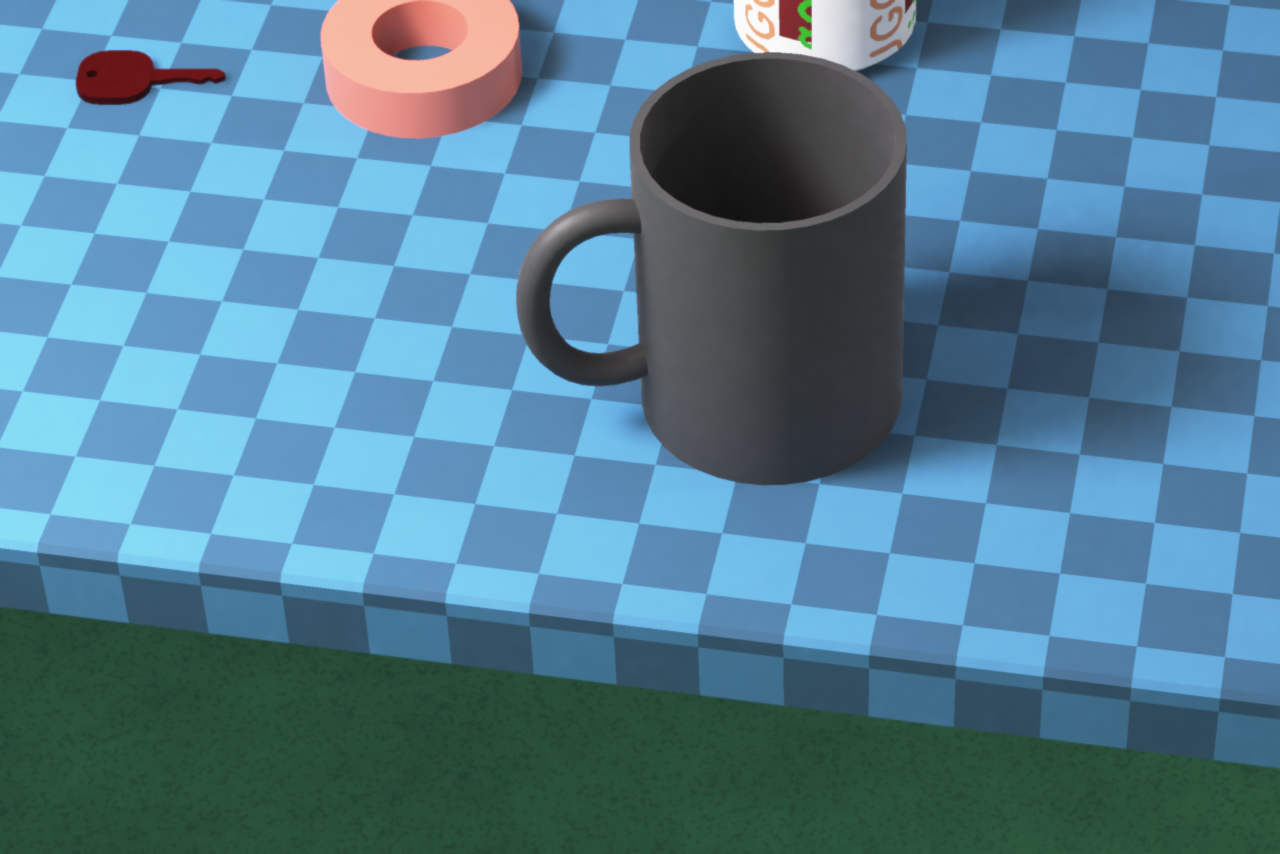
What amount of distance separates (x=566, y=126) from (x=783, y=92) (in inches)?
5.72

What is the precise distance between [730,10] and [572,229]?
0.228 m

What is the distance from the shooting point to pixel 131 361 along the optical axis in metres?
1.170

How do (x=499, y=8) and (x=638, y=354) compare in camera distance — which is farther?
(x=499, y=8)

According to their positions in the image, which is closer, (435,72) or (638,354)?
(638,354)

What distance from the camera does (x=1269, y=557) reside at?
3.588 ft

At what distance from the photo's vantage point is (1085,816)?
1.826 metres

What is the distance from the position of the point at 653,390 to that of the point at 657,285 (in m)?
0.046

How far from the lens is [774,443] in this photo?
1.110 meters

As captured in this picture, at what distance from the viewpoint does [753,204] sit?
1.145 m

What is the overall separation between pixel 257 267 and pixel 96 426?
8.3 cm

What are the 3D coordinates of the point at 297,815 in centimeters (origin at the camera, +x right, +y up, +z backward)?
(-16.6, -18.9, -184.4)

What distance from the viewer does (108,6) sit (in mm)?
1299

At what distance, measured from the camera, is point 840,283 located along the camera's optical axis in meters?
1.073

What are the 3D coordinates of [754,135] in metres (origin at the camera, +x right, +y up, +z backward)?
(0.034, 0.086, -1.127)

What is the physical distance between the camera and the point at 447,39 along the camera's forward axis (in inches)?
50.11

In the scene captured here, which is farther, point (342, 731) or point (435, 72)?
point (342, 731)

